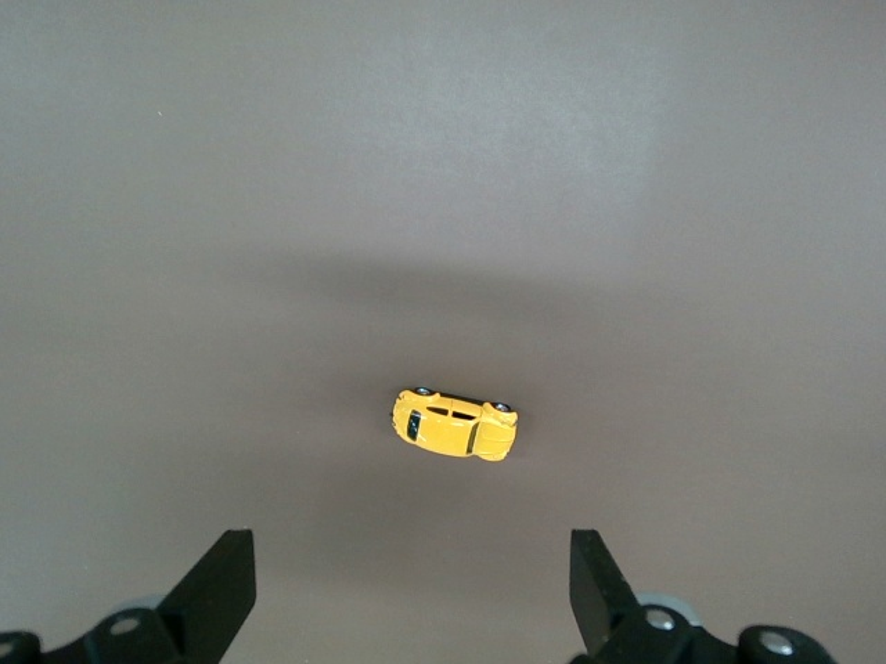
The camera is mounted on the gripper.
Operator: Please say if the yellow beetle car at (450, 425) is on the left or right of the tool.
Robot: The yellow beetle car at (450, 425) lies to the gripper's right.
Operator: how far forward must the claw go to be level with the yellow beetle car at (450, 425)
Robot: The along-axis distance from the fingertips to the yellow beetle car at (450, 425) works out to 26.7 cm.
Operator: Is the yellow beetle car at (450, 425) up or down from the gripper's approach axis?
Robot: In the end effector's frame, the vertical direction toward the yellow beetle car at (450, 425) is down.
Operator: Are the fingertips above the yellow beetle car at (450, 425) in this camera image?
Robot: No.
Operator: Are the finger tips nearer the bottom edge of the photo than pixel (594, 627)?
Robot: No.
